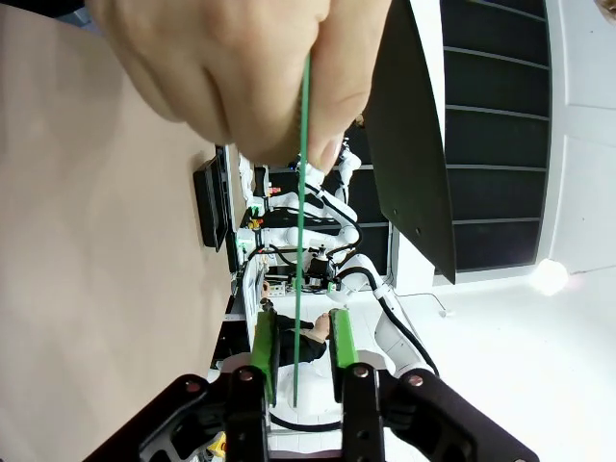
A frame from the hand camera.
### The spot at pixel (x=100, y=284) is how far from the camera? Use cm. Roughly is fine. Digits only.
29

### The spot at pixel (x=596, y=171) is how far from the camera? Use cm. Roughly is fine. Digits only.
371

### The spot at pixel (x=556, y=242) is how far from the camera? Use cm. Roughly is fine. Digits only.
479

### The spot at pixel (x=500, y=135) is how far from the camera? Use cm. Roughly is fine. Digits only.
467

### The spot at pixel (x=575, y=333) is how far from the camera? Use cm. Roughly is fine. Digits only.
374

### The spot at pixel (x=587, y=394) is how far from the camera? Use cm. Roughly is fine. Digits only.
276

